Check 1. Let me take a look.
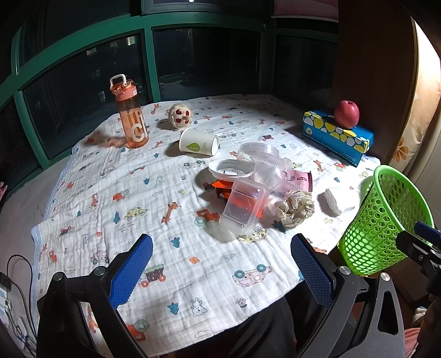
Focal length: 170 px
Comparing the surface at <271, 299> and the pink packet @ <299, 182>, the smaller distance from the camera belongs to the surface at <271, 299>.
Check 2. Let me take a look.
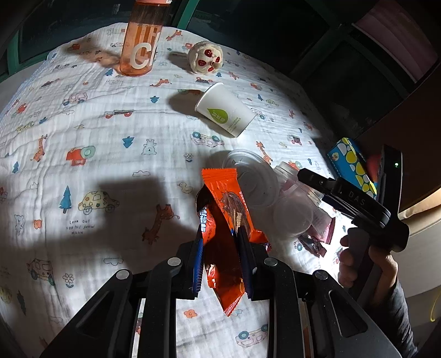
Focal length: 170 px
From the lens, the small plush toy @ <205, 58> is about 312 mm away.
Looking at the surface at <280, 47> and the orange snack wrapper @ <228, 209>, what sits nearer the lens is the orange snack wrapper @ <228, 209>.
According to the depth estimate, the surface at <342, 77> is 532 mm from the camera.
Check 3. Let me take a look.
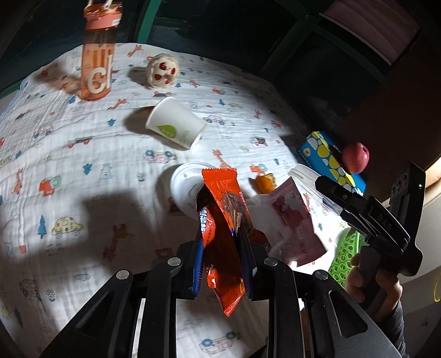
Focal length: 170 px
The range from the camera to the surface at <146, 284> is 62 mm.
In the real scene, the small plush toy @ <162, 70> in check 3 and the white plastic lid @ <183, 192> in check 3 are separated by 287 mm, point to point.
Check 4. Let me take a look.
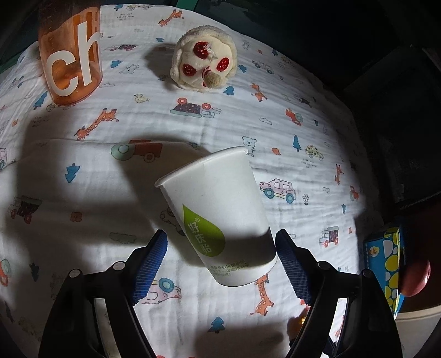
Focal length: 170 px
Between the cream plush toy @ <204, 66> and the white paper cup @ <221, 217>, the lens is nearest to the white paper cup.
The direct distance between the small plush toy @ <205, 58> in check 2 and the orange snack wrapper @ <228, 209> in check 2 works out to 357 mm.
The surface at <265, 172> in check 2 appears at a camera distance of 260 mm.
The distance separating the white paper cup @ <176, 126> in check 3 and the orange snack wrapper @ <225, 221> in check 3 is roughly 190 mm.
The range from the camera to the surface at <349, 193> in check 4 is 266 mm.
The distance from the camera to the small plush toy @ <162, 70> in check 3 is 312 mm.
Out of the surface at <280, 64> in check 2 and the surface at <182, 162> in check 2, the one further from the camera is the surface at <280, 64> in check 2.
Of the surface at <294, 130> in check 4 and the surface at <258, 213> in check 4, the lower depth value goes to the surface at <258, 213> in check 4.
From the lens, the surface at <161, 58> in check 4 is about 203 mm away.
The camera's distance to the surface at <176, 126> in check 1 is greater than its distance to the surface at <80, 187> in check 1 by 190 mm.
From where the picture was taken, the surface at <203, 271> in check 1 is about 220 mm away.
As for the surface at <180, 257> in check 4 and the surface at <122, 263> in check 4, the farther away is the surface at <180, 257> in check 4.
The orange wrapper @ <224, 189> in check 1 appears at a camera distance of 308 mm.
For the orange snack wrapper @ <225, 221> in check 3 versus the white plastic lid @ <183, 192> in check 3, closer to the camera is the orange snack wrapper.
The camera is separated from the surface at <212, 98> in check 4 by 204 mm.
